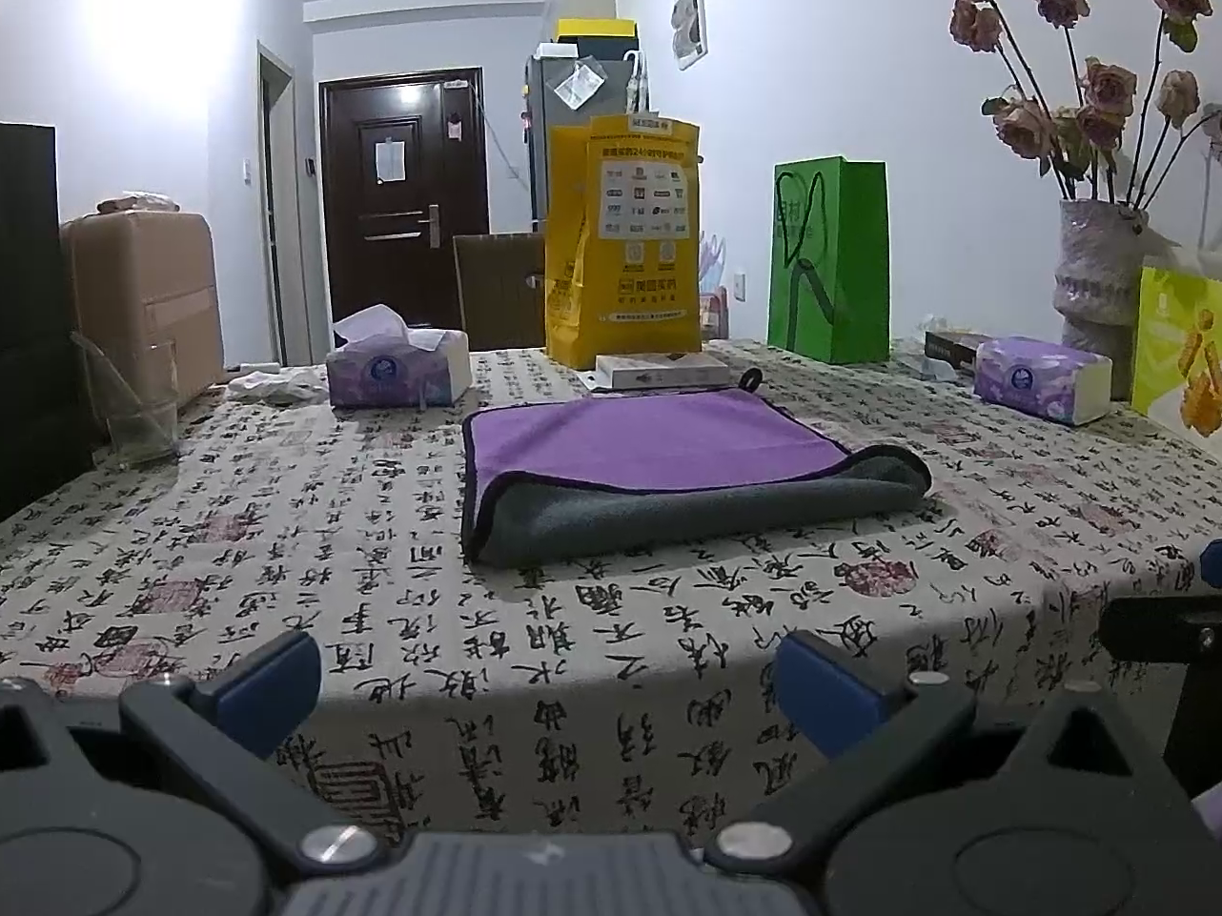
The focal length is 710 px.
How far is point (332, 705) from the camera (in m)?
0.263
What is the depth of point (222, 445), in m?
0.604
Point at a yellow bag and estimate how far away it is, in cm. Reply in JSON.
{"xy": [624, 207], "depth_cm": 77.9}
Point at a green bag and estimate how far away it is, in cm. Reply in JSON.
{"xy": [830, 289], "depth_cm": 83.4}
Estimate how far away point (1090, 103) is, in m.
0.520
